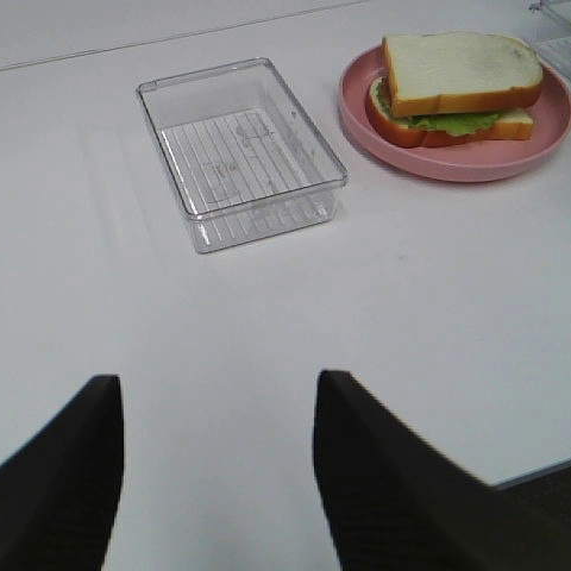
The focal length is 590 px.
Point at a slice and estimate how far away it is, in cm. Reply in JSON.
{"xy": [501, 125], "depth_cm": 53.0}
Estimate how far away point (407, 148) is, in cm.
54.1
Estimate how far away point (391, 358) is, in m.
0.406
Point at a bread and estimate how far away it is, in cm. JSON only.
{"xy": [457, 71], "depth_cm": 52.5}
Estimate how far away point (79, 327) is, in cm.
43.4
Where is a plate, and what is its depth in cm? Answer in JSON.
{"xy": [477, 161], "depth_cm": 52.6}
